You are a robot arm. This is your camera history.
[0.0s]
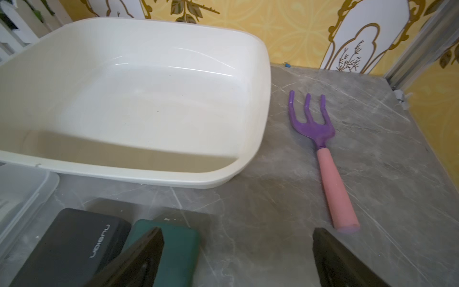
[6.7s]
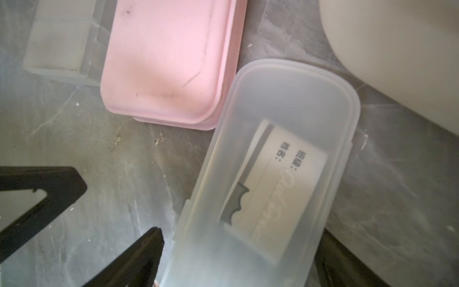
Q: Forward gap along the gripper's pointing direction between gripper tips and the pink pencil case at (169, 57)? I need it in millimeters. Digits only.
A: 53
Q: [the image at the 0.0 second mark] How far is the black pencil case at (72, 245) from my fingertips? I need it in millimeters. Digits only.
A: 180
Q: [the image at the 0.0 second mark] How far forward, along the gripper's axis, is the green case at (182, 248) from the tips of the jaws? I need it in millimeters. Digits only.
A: 39
